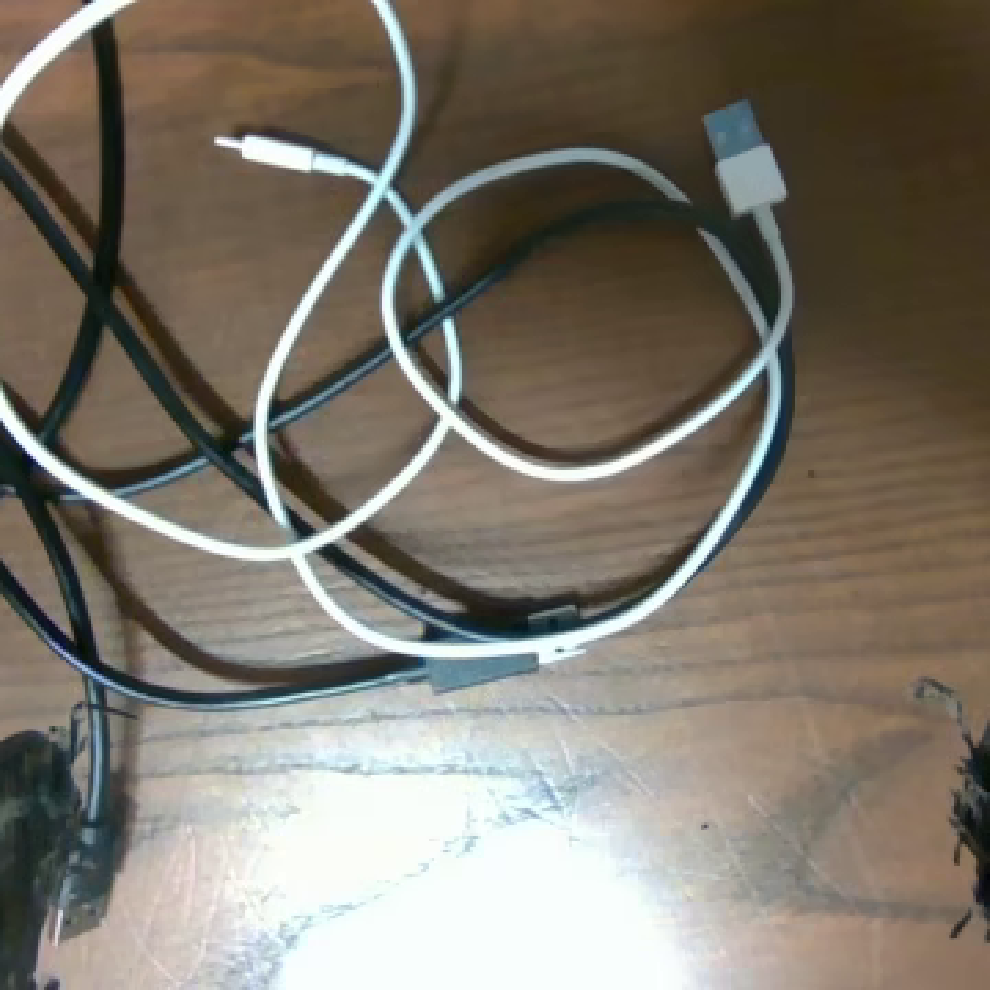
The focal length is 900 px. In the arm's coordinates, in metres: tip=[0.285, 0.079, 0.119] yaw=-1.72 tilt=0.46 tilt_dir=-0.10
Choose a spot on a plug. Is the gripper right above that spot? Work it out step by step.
Plug: pixel (746, 169)
Where the gripper would land: (512, 647)
Offset right in the image ≈ 0.056 m
Offset up in the image ≈ 0.116 m
Image right, in the arm's axes = (cos(yaw), sin(yaw)) = (cos(-1.72), sin(-1.72)) = (-0.149, -0.989)
Image up, in the arm's axes = (-sin(yaw), cos(yaw)) = (0.989, -0.149)
Move = offset right · image right + offset up · image up = 0.056 · (-0.149, -0.989) + 0.116 · (0.989, -0.149) = (0.106, -0.073) m
New position = tip + move = (0.285, 0.079) + (0.106, -0.073) = (0.391, 0.006) m
Length of the move = √(0.106² + (-0.073)²) = 0.129 m
Lined up (within 0.02 m)? 0.129 ≥ 0.02, so no
